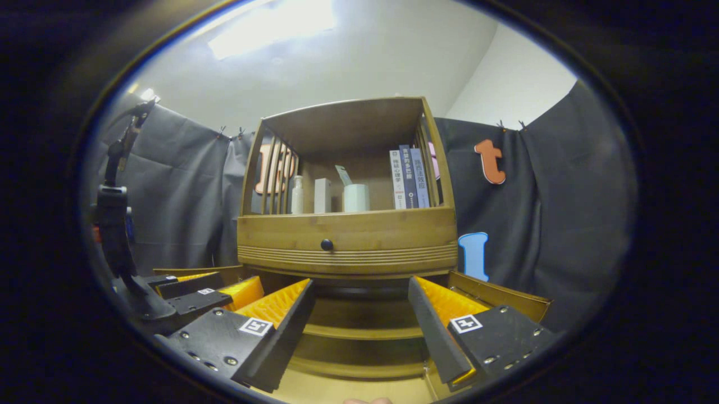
[request] Say the depth of the spot at pixel (234, 171). (in inches)
[reply] 34.0
[request] What's the camera's distance to the spot at pixel (310, 196), in inches?
[reply] 31.7
[request] Compare the spot at pixel (283, 230) with the spot at pixel (297, 142): which one is closer to the camera?
[reply] spot at pixel (283, 230)
[request] From the camera, how far is the spot at pixel (376, 192), in inches?
[reply] 30.5
